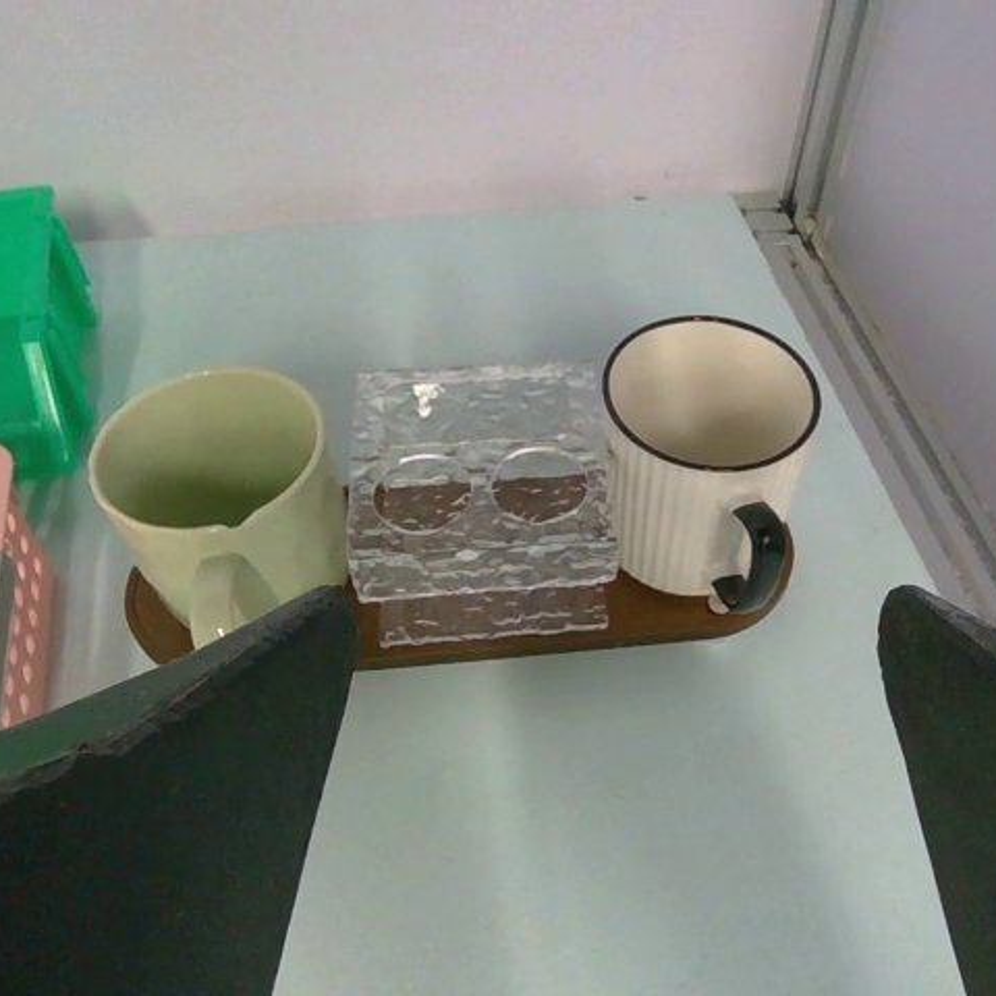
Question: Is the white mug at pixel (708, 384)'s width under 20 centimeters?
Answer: yes

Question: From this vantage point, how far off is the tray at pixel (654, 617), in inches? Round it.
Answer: It's 16 inches away.

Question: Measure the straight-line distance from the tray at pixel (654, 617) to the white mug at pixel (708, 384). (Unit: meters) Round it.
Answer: approx 0.11 meters

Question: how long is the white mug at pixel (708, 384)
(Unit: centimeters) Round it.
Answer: Probably 12 centimeters.

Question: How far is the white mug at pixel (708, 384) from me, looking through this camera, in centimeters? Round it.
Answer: Maybe 40 centimeters.

